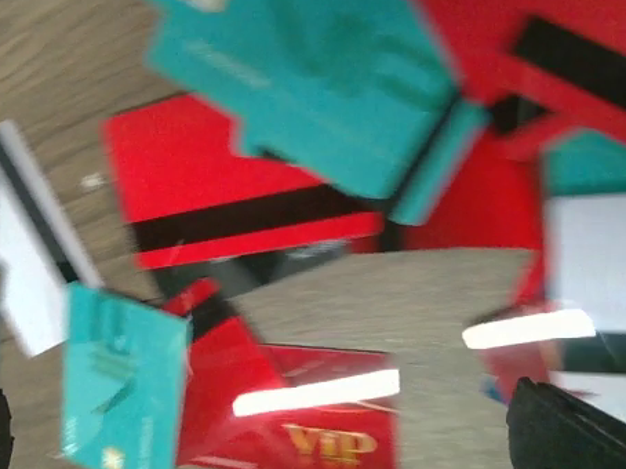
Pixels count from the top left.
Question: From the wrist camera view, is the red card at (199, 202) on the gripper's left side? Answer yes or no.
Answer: yes

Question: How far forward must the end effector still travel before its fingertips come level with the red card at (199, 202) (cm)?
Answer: 9.3 centimetres

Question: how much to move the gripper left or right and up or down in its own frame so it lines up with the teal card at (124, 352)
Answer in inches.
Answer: left by 2.0 inches and down by 2.4 inches

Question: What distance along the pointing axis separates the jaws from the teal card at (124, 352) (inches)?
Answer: 3.7 inches

